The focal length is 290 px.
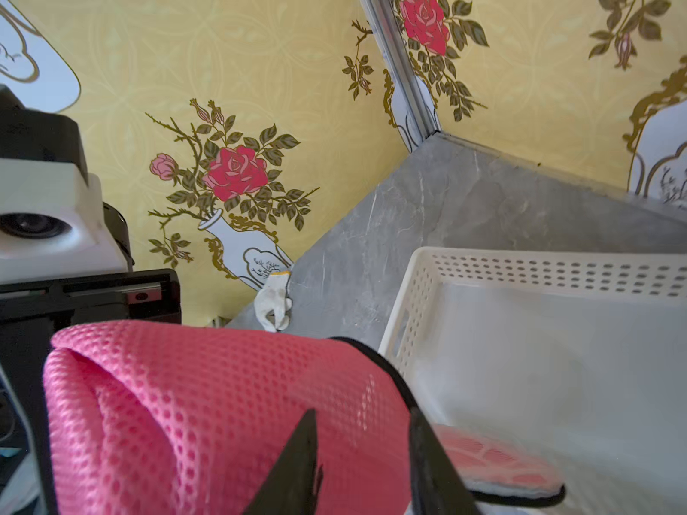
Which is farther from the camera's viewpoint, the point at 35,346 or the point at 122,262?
the point at 122,262

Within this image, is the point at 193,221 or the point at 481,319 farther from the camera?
the point at 193,221

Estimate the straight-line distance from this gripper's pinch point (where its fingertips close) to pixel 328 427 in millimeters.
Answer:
11

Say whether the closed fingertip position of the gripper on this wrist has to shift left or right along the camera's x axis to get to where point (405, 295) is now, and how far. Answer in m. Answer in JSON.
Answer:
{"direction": "right", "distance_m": 0.088}

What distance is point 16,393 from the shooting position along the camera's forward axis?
0.412 ft

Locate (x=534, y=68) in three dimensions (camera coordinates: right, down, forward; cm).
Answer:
(28.9, -26.6, 42.3)

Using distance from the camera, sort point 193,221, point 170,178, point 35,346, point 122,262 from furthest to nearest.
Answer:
point 193,221 → point 170,178 → point 122,262 → point 35,346

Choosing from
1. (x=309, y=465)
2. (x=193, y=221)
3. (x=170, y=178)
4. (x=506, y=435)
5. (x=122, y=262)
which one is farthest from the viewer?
(x=193, y=221)

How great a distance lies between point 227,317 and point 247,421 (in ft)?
2.517

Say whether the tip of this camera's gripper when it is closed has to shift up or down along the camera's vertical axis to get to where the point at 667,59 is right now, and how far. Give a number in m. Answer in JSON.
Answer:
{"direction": "up", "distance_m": 0.250}

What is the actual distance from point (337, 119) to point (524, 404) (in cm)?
62.7

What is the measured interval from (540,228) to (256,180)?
0.571 metres

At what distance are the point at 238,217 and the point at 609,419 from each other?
701 millimetres

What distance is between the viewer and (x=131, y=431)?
86 mm

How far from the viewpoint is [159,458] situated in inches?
3.27

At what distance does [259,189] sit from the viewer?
2.224ft

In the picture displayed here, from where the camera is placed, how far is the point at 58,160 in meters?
0.113

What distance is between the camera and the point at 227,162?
0.624 meters

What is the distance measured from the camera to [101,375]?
3.74 inches

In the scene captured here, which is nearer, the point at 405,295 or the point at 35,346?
the point at 35,346

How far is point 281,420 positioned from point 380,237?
56.5 cm

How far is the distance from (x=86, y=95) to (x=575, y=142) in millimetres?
786

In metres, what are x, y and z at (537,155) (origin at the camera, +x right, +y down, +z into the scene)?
(0.358, -0.176, 0.517)

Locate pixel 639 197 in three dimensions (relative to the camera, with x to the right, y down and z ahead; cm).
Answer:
(43.4, -8.2, 40.2)

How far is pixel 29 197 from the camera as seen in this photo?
0.106 metres

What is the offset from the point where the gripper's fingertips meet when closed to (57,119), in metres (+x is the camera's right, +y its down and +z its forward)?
(-0.117, -0.101, 0.024)

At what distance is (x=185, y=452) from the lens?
0.268 ft
